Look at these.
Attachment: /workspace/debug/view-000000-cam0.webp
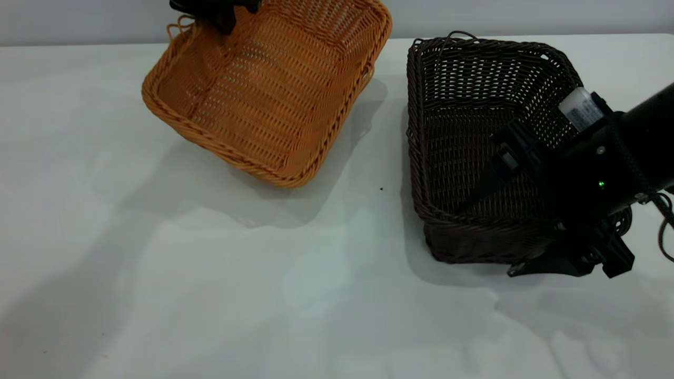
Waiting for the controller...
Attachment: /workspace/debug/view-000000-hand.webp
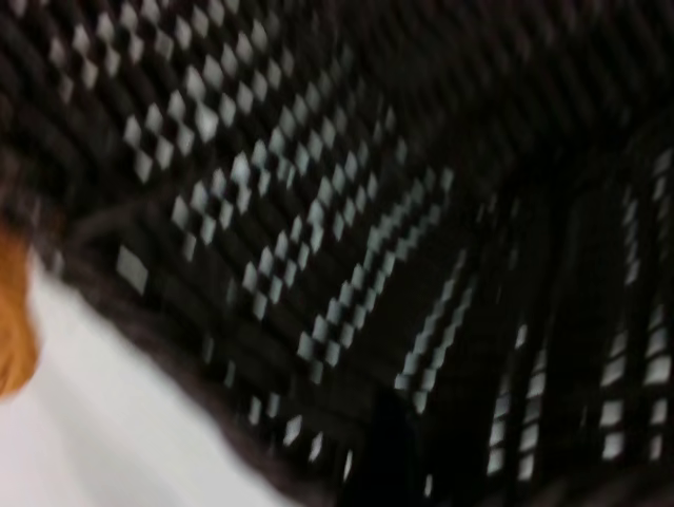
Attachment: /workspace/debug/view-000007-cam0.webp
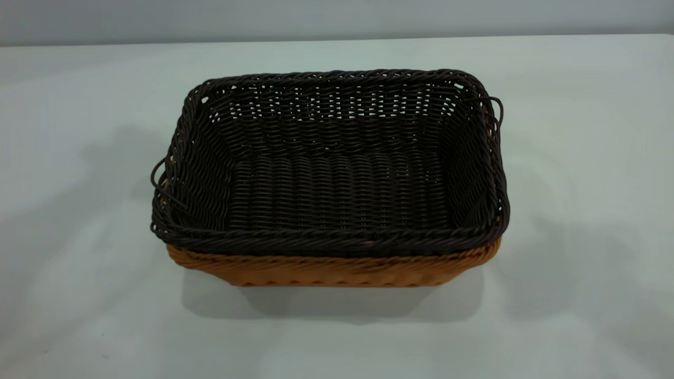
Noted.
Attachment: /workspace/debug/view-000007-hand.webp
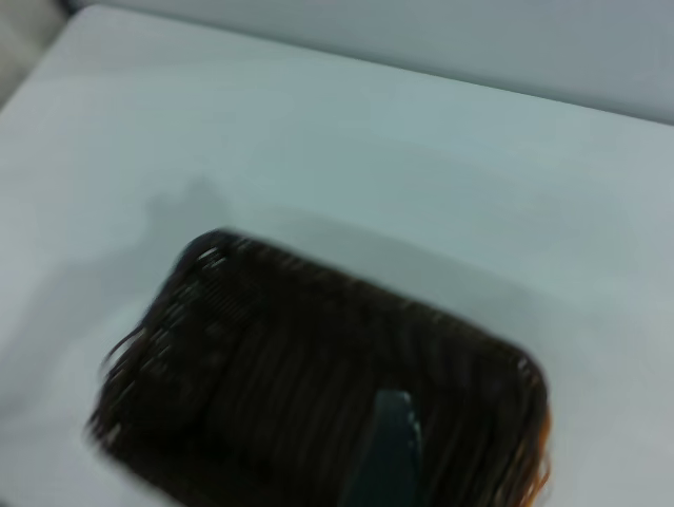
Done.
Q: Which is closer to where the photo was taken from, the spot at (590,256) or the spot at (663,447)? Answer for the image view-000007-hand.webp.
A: spot at (663,447)
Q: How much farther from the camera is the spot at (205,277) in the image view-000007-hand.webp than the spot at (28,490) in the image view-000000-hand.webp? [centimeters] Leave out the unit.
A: 22.9
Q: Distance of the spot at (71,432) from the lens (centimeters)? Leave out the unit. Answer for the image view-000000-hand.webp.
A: 32.8
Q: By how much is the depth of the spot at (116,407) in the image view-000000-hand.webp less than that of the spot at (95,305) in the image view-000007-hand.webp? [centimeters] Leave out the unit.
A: 36.6
